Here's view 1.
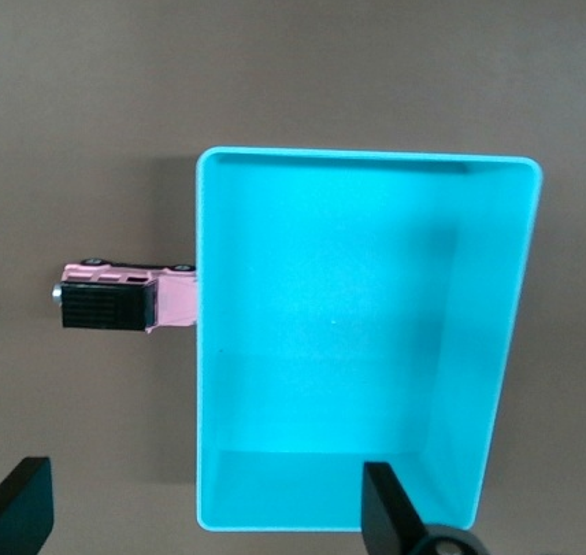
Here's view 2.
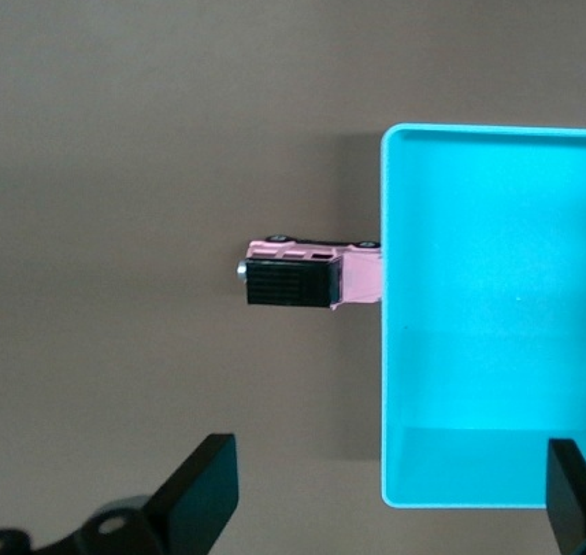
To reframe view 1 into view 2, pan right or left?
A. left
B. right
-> A
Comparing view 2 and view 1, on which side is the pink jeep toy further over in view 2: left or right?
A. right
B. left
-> A
